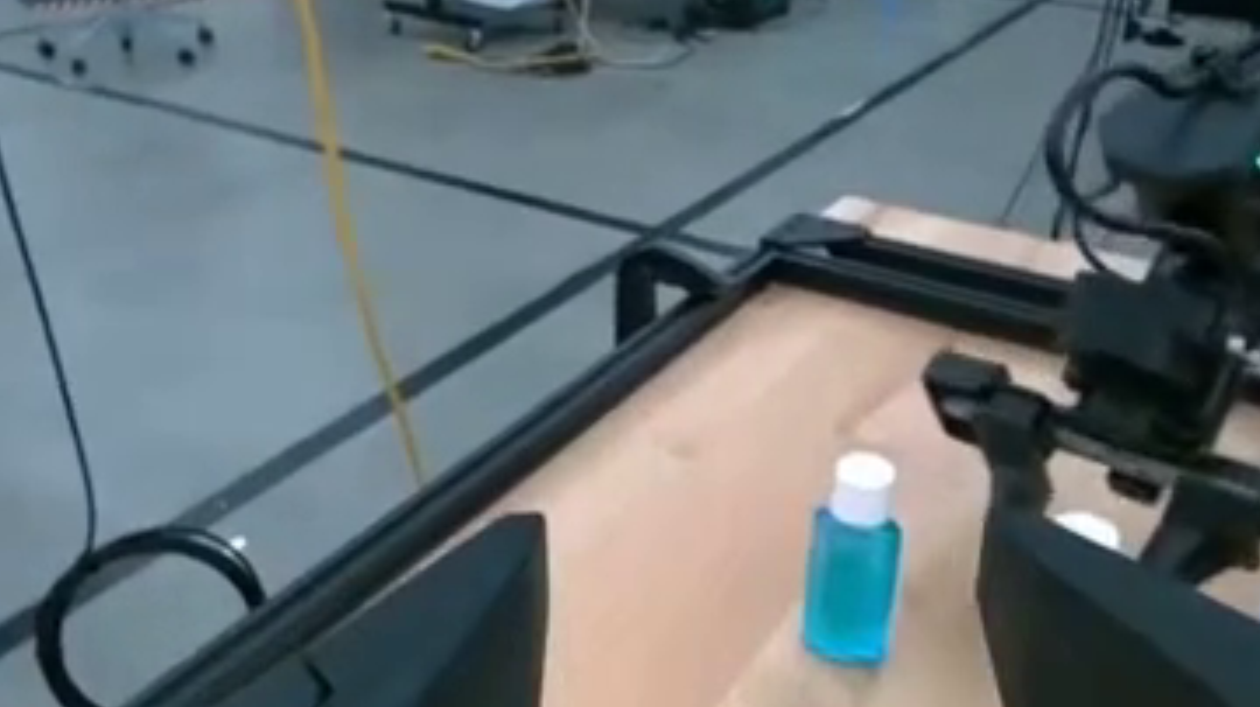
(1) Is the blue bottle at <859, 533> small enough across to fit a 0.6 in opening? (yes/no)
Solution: No.
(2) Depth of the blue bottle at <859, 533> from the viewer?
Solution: The depth is 0.435 m.
